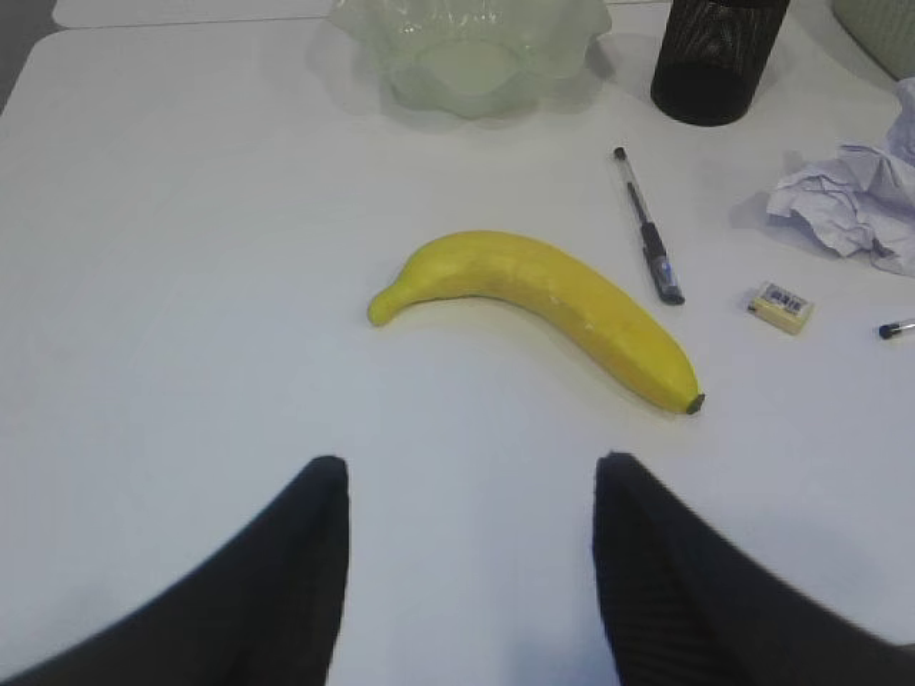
| finger-to-yellow banana seen at <549, 306> gap | 29.7cm |
| the yellow eraser seen at <784, 306> left or right of hand | right |
